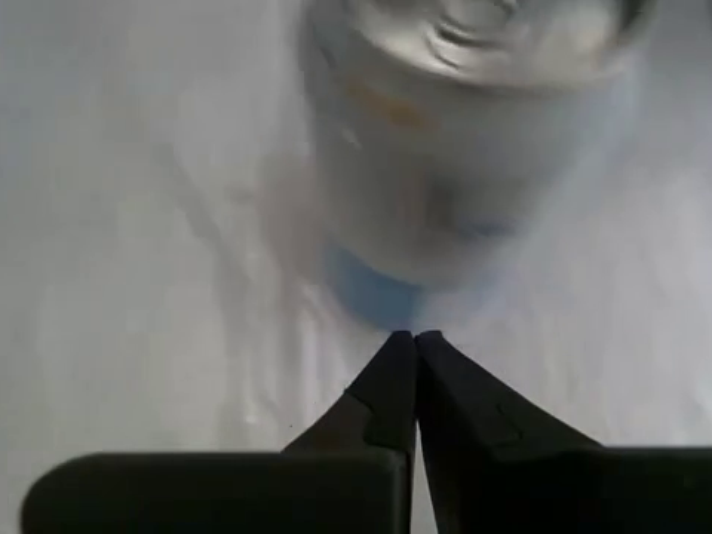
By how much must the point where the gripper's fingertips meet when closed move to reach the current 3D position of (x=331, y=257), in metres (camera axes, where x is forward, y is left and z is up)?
(0.086, 0.024, 0.022)

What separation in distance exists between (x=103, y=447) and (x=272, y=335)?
0.223ft

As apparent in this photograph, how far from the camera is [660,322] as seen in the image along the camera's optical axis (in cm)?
18.2

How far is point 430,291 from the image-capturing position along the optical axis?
187mm

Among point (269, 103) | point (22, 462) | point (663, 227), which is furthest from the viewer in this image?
point (269, 103)

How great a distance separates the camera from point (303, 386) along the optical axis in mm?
175

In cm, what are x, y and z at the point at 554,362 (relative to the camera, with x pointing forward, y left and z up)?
(17.7, -7.4, -3.6)

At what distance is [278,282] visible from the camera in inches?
7.52

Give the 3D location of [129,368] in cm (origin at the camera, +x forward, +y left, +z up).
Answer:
(17.8, 8.3, -3.7)

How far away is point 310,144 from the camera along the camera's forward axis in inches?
8.52

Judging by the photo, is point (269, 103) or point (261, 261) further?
point (269, 103)

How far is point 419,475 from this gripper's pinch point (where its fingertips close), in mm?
76

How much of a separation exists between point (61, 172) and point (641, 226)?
0.250 m

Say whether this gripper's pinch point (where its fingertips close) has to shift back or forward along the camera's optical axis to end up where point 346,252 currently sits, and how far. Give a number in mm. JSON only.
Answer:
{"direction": "forward", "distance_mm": 87}

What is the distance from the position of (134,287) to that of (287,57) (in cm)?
13.1

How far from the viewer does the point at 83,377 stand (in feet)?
0.582

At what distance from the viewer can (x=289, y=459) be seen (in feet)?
0.116

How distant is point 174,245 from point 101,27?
135 mm

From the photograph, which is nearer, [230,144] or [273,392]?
[273,392]

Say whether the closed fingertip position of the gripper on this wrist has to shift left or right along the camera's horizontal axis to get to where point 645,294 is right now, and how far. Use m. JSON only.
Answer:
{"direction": "right", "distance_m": 0.101}

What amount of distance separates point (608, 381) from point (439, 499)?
0.400 feet

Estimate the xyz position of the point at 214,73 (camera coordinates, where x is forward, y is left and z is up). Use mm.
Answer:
(233, 68, 93)

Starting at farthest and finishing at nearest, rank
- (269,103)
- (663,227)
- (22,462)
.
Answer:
(269,103) → (663,227) → (22,462)

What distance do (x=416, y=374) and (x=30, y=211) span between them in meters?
0.195

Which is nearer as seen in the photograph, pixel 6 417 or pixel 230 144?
pixel 6 417

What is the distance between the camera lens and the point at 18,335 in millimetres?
184

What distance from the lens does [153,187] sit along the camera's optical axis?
209 mm
